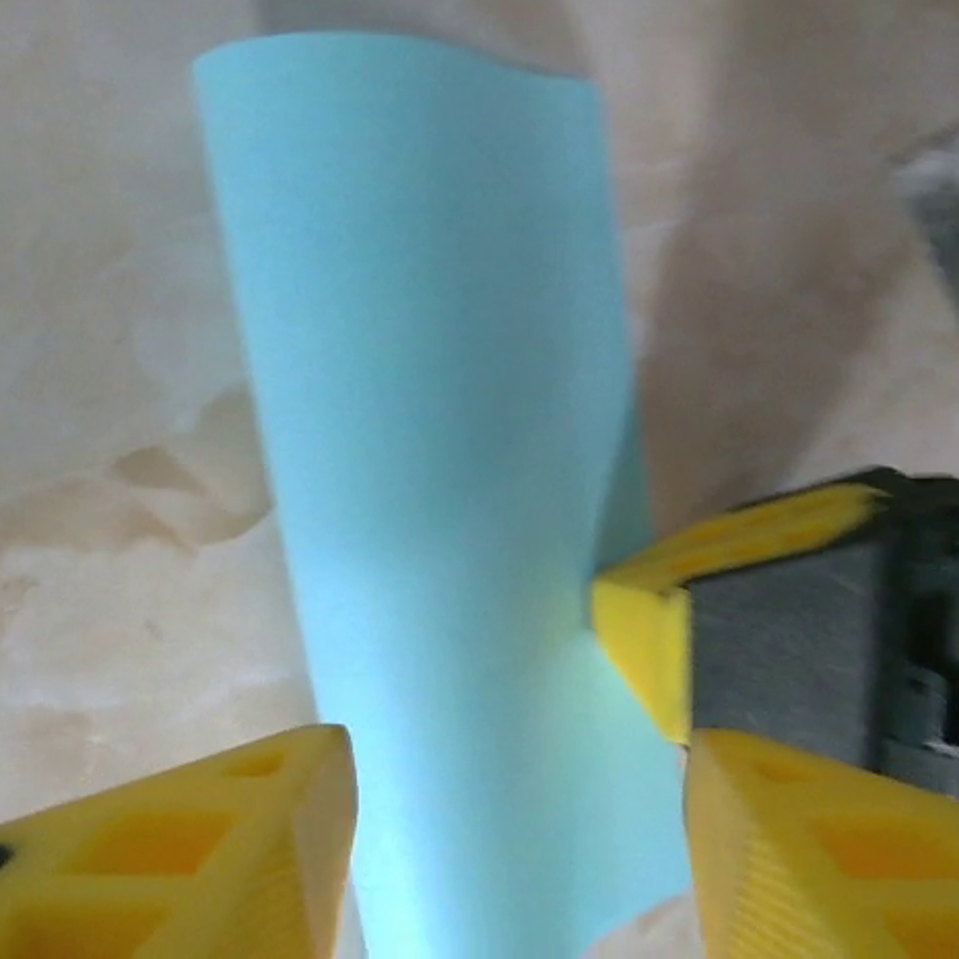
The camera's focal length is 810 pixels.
[request] Which horizontal and vertical shift centers the end effector on the paper at [413, 205], in meters? No need to be exact.
[reply] left by 0.02 / up by 0.05
[request] In gripper-forward terms, how far away is the paper at [413, 205] from the tips, in meters? No need to be exact.
[reply] 0.09
